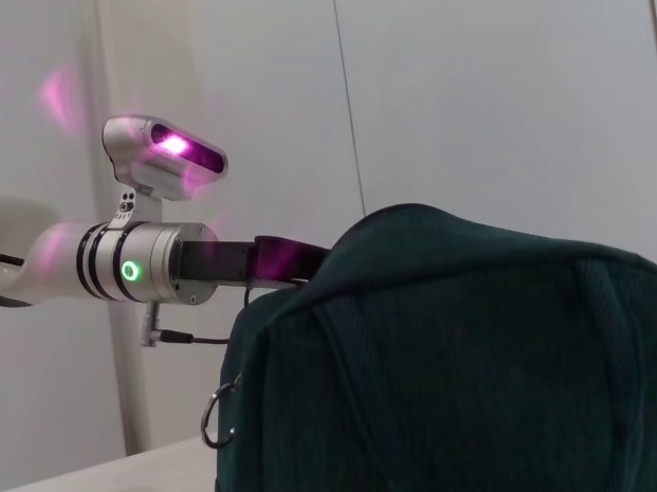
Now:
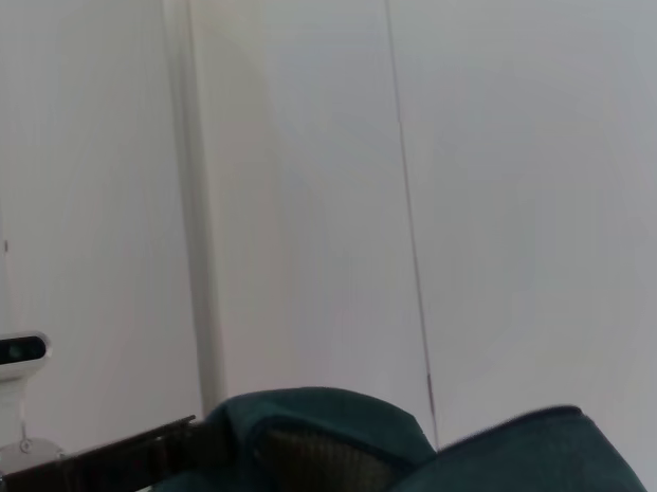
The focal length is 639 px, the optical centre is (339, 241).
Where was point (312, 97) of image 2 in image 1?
[266, 46]
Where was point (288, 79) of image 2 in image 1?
[239, 31]
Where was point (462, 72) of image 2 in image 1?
[418, 8]
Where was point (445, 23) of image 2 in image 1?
out of view
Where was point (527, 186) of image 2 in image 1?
[478, 100]
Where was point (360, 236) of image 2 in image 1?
[318, 169]
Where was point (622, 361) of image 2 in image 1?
[562, 231]
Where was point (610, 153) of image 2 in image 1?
[549, 63]
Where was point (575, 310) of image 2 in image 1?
[521, 197]
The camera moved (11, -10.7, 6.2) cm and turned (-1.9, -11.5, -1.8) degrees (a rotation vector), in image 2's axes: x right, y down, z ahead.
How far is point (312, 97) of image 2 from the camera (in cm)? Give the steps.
Same point in image 1: (266, 46)
Lens distortion: small
Without the rotation = (266, 46) rotated by (1.9, 11.5, 1.8) degrees = (401, 23)
Disparity in x = 401 − 312 = 89 px
Pixels from centre = 401 − 339 = 62 px
Depth = (focal length × move right − pixels from centre × move ahead) / disparity = (639 × 11 − 62 × 6.2) / 89 = (7029 − 384.4) / 89 = 6644.6 / 89 = 74.7 cm
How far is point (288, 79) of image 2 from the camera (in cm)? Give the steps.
Same point in image 1: (239, 31)
Lens distortion: small
Without the rotation = (239, 31) rotated by (1.9, 11.5, 1.8) degrees = (375, 8)
Disparity in x = 375 − 288 = 87 px
Pixels from centre = 375 − 339 = 36 px
Depth = (focal length × move right − pixels from centre × move ahead) / disparity = (639 × 11 − 36 × 6.2) / 87 = (7029 − 223.2) / 87 = 6805.8 / 87 = 78.2 cm
